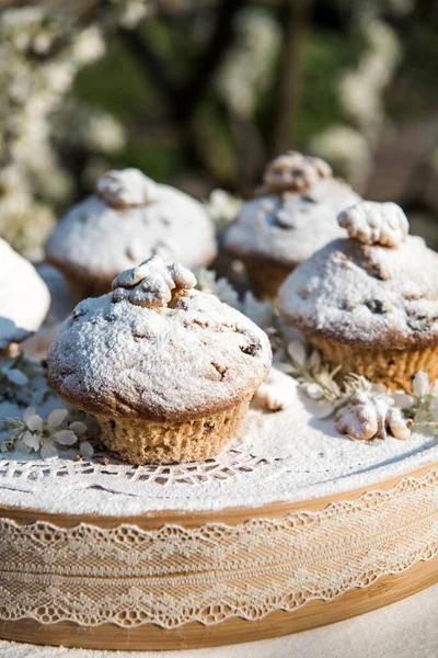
**Question:** How far off is the sugar-dusted walnut located at (152,283) from whoever took this picture in mm? No need to be exact.
**Answer:** roughly 391 mm

**Question:** Give the depth of the surface at (379,236) relative to the camera. In mm, please. No need to be exact.
**Answer:** roughly 431 mm

**Question:** I want to know how far the surface at (294,352) is from the camera. In mm, please. No need to be exact.
**Answer:** roughly 448 mm

**Question:** Find the distance between the surface at (317,437) and the camera. In mm, please. No need to be exact.
**Answer:** roughly 411 mm

**Question:** dist the sugar-dusted walnut located at (152,283) to the surface at (317,437) in mm? No need to be exact.
**Answer:** roughly 81 mm

